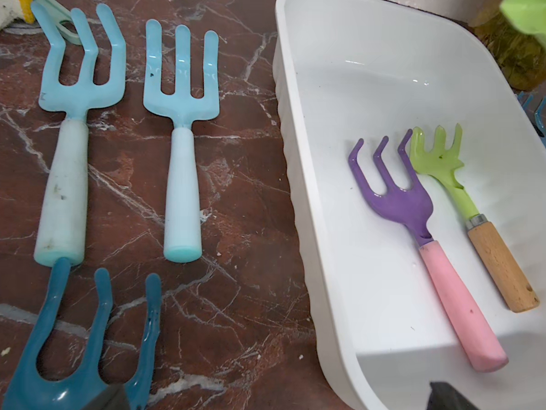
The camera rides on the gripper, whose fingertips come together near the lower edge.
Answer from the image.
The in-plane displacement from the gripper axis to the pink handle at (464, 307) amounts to 150mm to the right and 78mm down.
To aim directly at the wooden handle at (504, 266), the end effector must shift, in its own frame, down.
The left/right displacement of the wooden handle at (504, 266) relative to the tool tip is 208mm to the right.
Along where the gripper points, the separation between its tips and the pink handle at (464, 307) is 130mm.
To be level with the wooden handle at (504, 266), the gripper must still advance 172mm.
